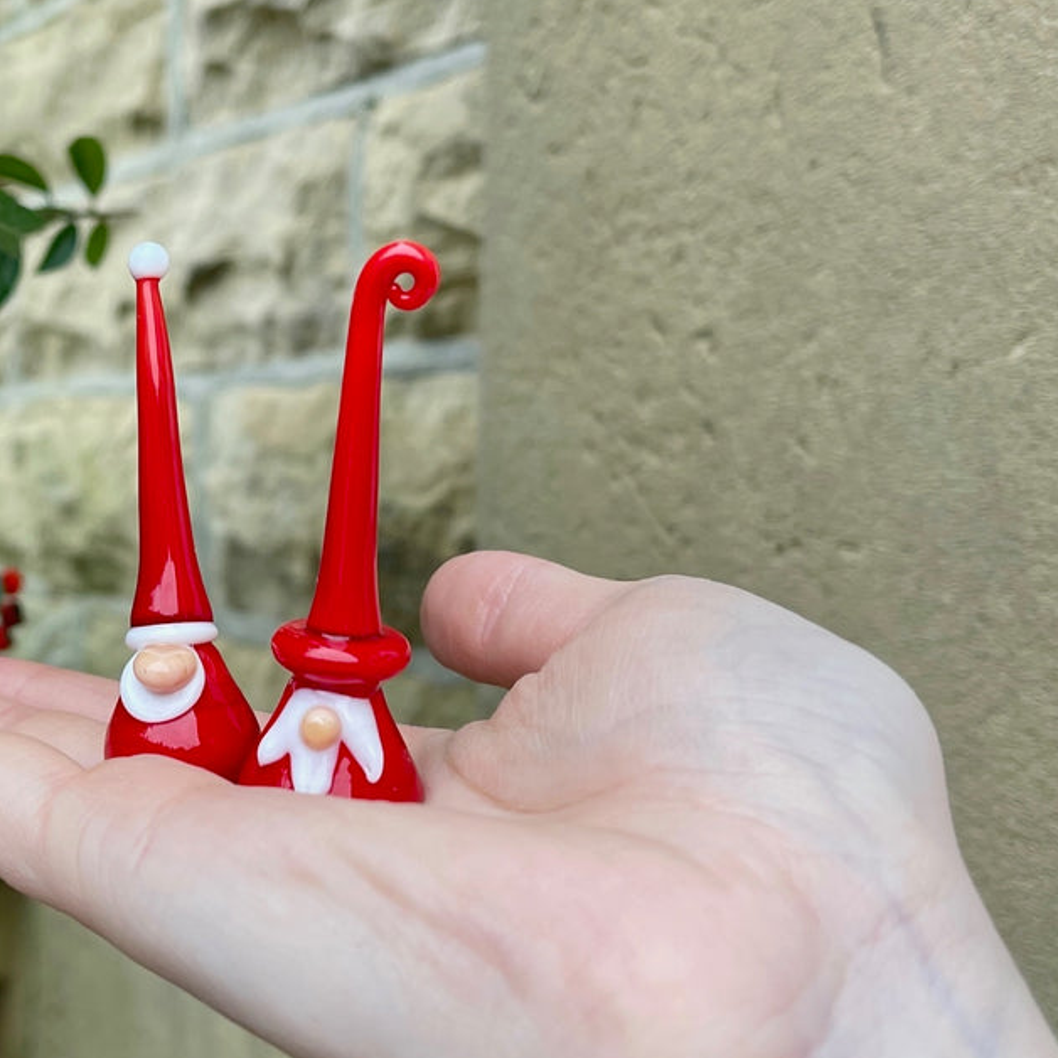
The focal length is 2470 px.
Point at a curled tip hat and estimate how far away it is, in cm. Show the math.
Position in the image: (356, 494)
Endpoints: (334, 679), (395, 241)
Size in the image = √((395 − 334)² + (679 − 241)²) = 442 px
Actual size ≈ 6.0 cm
Distance = focal length × actual size ÷ size in the image = 2470 × 6.0 ÷ 442 = 33.5 cm
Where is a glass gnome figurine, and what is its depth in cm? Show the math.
Position in the image: (342, 605)
Endpoints: (263, 782), (386, 246)
Size in the image = √((386 − 263)² + (782 − 246)²) = 550 px
Actual size ≈ 7.4 cm
Distance = focal length × actual size ÷ size in the image = 2470 × 7.4 ÷ 550 = 33.2 cm
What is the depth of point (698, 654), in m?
0.319
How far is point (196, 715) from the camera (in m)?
0.341
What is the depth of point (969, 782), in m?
0.362
